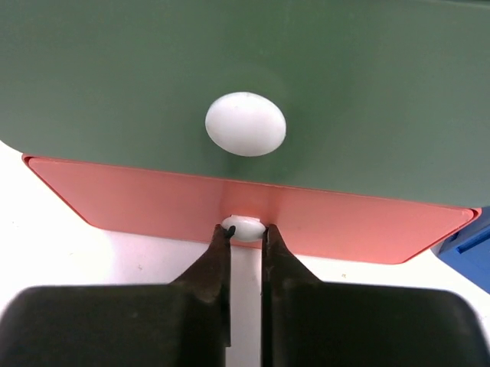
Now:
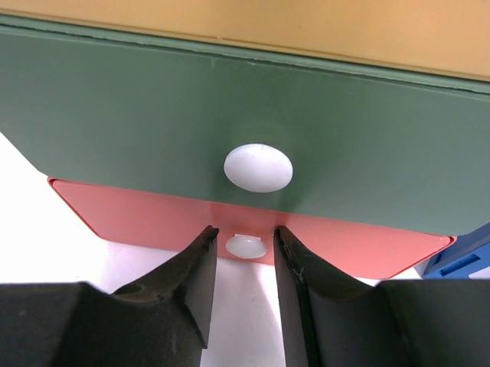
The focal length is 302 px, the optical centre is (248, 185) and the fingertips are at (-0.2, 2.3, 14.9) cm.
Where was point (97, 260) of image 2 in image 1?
[102, 253]
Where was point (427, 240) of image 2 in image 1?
[445, 215]
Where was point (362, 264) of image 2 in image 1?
[371, 248]
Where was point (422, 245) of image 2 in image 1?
[439, 221]
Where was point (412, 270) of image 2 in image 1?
[428, 251]
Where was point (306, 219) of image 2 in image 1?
[305, 193]
